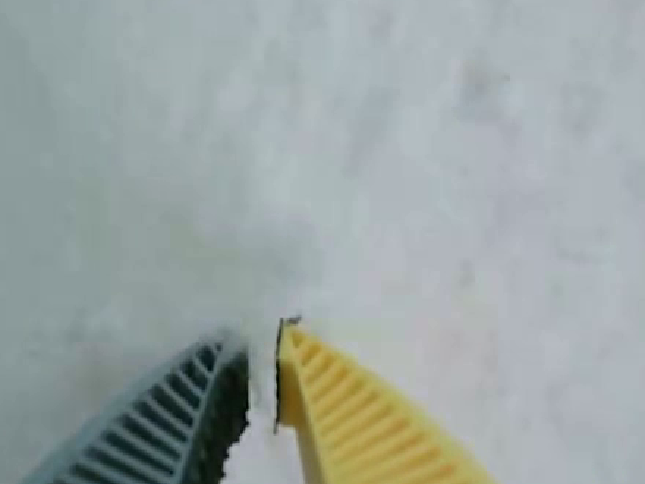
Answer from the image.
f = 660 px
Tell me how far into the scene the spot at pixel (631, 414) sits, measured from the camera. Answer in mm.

152

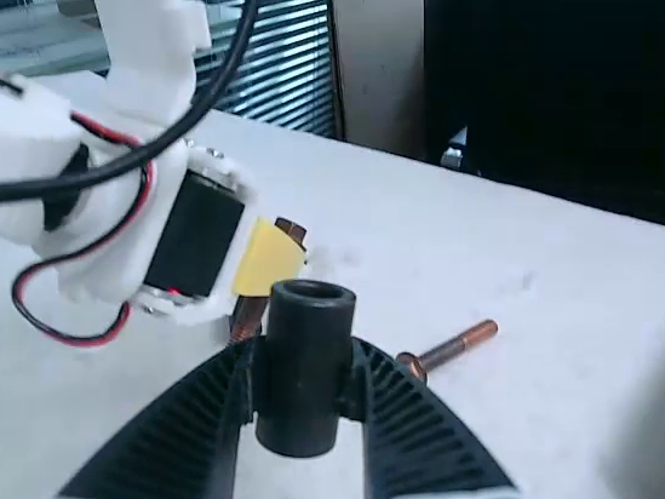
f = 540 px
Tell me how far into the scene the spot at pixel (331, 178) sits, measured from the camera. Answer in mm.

478

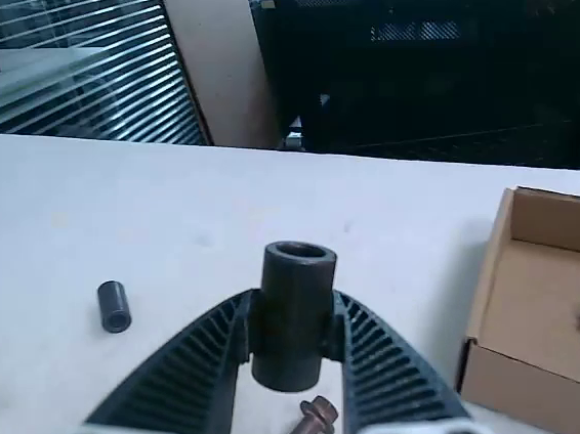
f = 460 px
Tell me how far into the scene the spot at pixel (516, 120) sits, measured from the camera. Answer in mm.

685

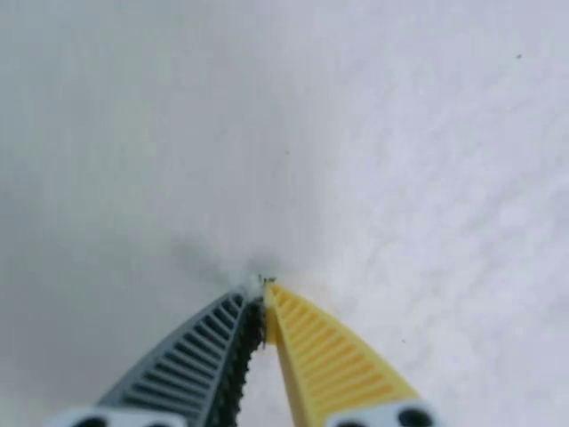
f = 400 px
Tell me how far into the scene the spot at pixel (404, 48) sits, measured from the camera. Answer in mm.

121

